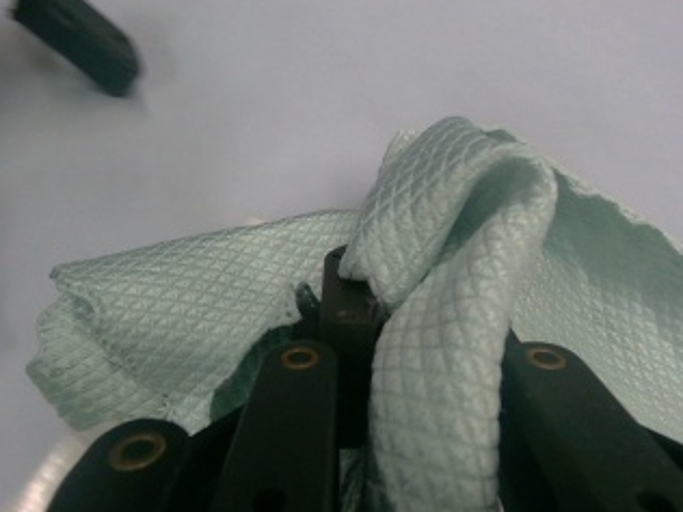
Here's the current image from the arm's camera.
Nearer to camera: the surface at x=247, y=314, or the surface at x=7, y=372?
surface at x=247, y=314
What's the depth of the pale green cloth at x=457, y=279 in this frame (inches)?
3.0
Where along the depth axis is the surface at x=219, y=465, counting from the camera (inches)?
2.5
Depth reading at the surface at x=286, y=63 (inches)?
7.0
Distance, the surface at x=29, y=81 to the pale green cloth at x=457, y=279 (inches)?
7.2
